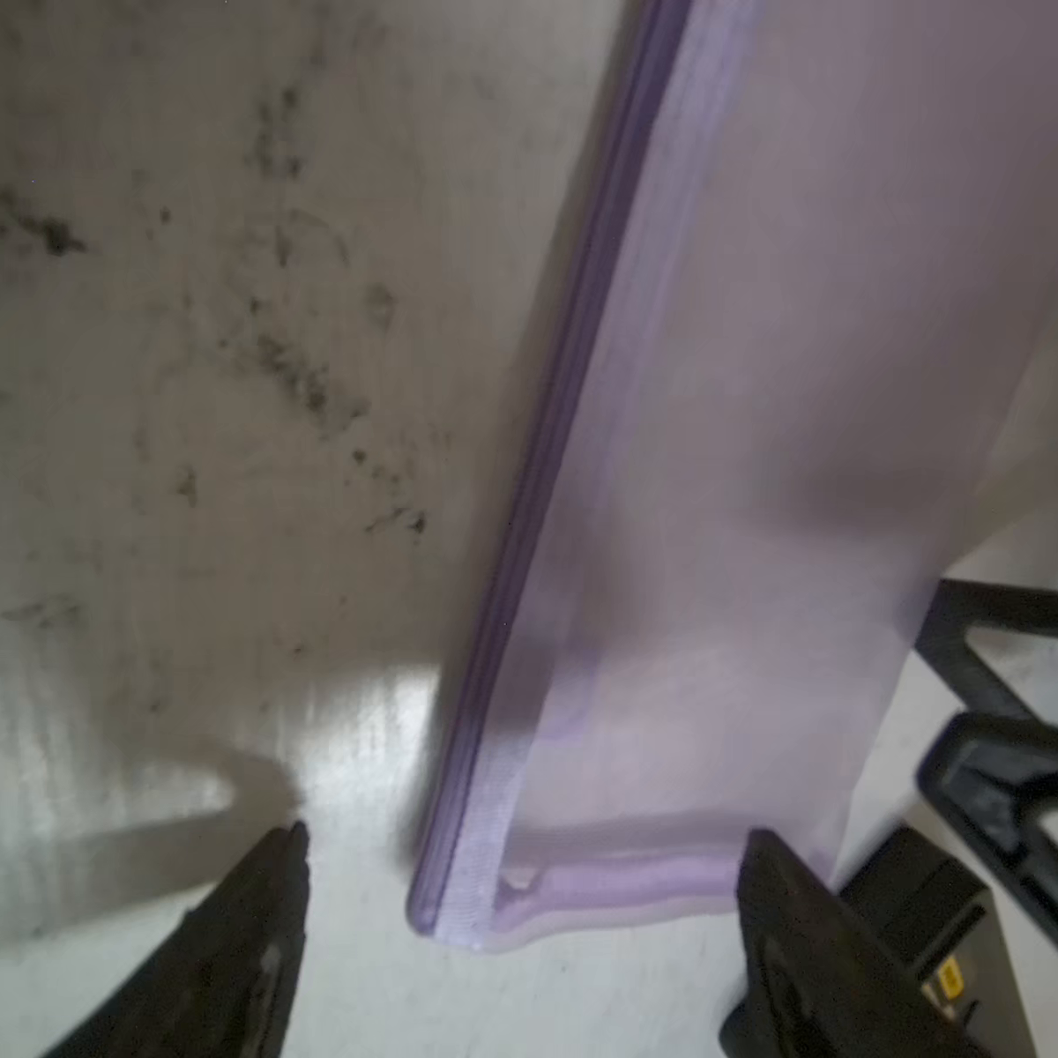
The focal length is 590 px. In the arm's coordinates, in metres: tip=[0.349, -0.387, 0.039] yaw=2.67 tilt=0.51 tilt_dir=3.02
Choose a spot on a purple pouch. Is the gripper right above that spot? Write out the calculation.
Purple pouch: at (853, 170)
Where the gripper would land: (480, 789)
Offset right in the picture ≈ 0.068 m
Offset up in the picture ≈ 0.101 m
Picture right, in the arm's axes = (cos(yaw), sin(yaw)) = (cos(2.67), sin(2.67)) = (-0.891, 0.454)
Picture up, in the arm's axes = (-sin(yaw), cos(yaw)) = (-0.454, -0.891)
Move = offset right * picture right + offset up * picture up = 0.068 * (-0.891, 0.454) + 0.101 * (-0.454, -0.891) = (-0.106, -0.059) m
Target = tip + move = (0.349, -0.387) + (-0.106, -0.059) = (0.243, -0.446) m
Length of the move = sqrt((-0.106)^2 + (-0.059)^2) = 0.121 m
Lined up (within 0.02 m)? 0.121 >= 0.02, so no
